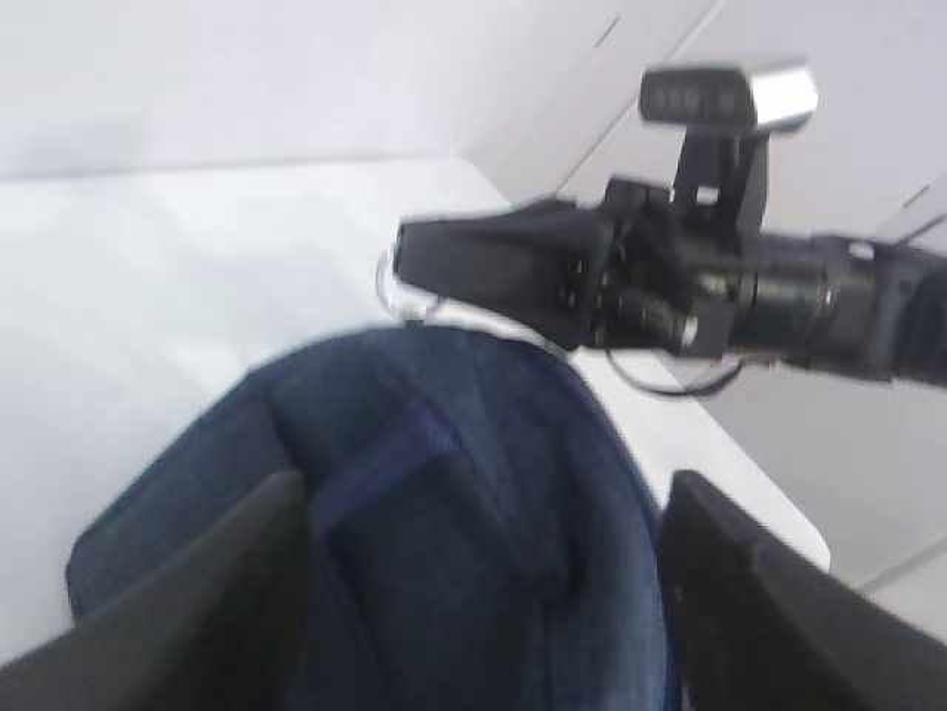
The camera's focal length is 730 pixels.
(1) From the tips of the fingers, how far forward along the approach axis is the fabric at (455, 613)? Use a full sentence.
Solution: The gripper's remaining advance to be level with the fabric at (455, 613) is 0.038 m.
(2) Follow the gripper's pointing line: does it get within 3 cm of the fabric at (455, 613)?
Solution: No
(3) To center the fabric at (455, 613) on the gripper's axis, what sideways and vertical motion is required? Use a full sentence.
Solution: Move the gripper 0.007 m to the left and 0.048 m down.
